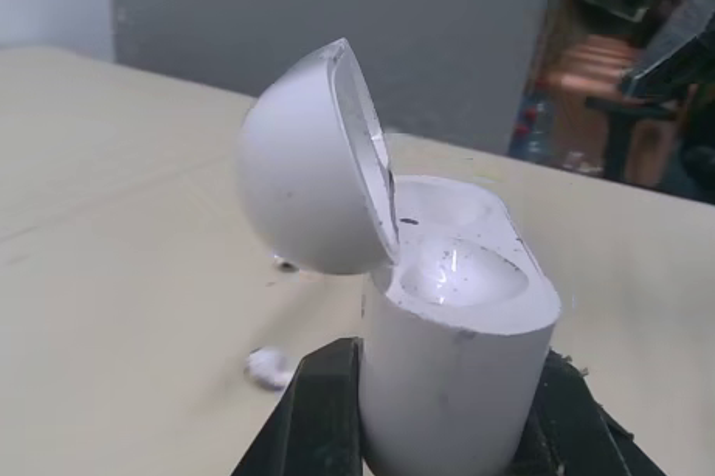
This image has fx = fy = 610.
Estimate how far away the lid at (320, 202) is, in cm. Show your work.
Physical span ≈ 2.2 cm
Edge pixels: (288, 71), (338, 273)
Span in pixels = √((338 − 288)² + (273 − 71)²) = 208 px
Distance = focal length × physical span / span in pixels = 610 × 2.2 / 208 = 6.5 cm
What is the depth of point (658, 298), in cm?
35.7
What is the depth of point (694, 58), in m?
0.112
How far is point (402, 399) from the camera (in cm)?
6.7
